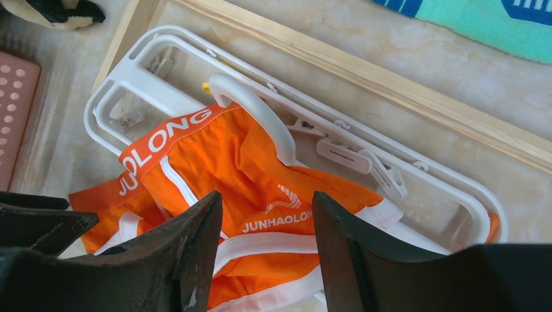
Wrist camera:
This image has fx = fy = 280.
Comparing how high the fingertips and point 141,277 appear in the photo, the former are higher.
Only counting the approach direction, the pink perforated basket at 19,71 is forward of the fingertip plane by 21.6 cm.
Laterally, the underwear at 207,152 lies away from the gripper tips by 4.8 cm left.
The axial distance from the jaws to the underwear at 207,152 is 6.3 cm.
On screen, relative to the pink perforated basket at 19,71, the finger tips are lower.
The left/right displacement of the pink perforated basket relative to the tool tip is 30.4 cm left.
